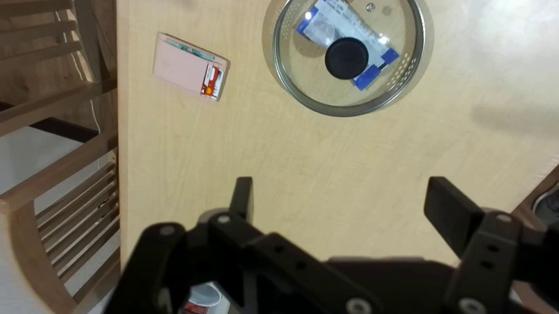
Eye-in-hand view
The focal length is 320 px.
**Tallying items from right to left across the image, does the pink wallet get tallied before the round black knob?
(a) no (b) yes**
(a)

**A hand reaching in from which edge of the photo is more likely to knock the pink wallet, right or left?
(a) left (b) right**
(a)

